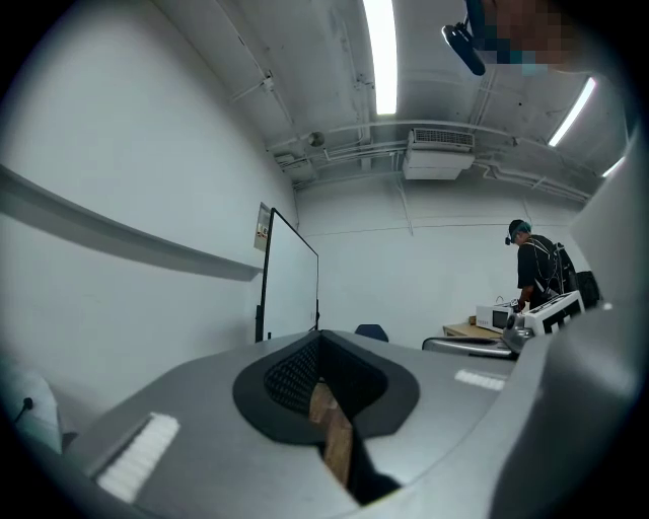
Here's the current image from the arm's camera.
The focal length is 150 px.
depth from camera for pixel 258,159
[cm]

I'd estimate 156.9 centimeters.

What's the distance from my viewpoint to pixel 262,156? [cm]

164.0 centimeters.

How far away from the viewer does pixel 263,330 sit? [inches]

About 27.9 inches from the camera.

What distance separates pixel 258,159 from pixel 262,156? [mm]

About 118 millimeters apart.

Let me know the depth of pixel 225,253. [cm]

The camera is 117.1 centimeters from pixel 225,253.

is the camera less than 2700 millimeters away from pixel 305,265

Yes

